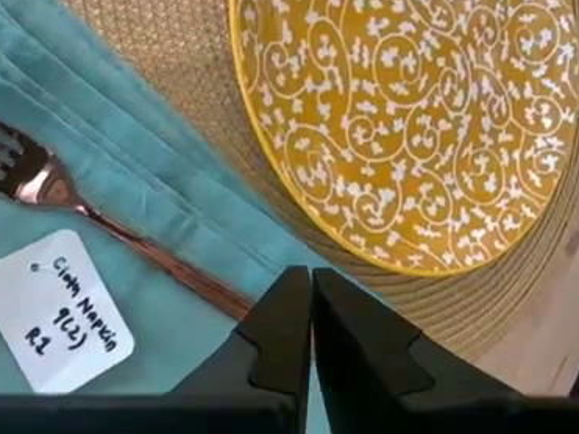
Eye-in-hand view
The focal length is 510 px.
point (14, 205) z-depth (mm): 164
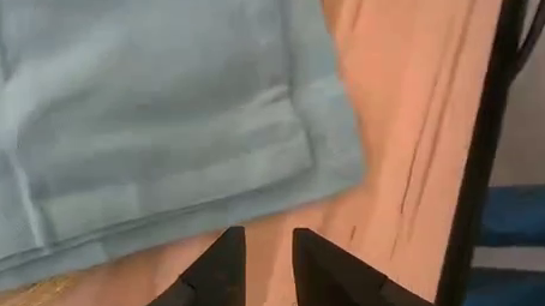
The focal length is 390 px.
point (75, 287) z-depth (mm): 134
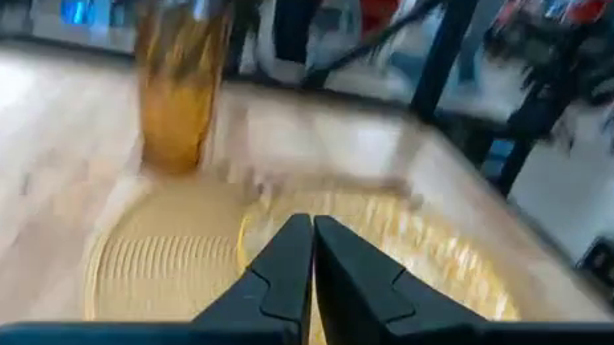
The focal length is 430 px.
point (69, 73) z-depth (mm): 588
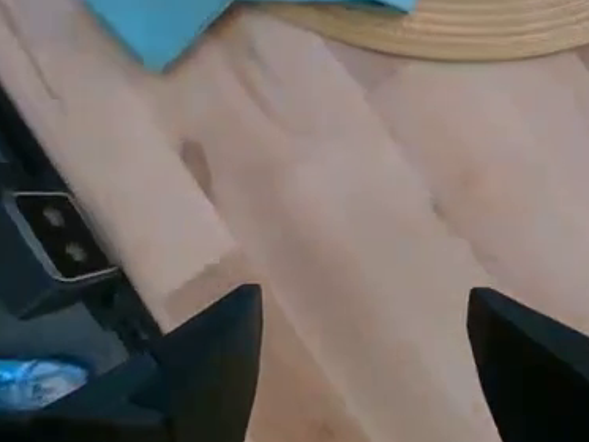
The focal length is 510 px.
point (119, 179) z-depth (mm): 247
